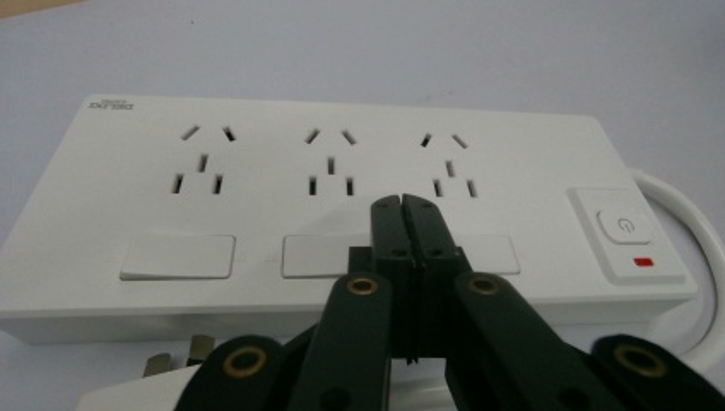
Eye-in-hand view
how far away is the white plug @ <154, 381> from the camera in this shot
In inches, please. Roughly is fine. It's 3 in away.
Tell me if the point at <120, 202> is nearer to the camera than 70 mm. No
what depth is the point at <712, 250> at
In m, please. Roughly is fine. 0.15 m.
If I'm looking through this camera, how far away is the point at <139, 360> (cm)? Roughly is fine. Somewhere near 11 cm.
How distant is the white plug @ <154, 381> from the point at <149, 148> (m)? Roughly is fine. My estimate is 0.08 m.
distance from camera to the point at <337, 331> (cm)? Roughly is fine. Estimated at 6 cm.
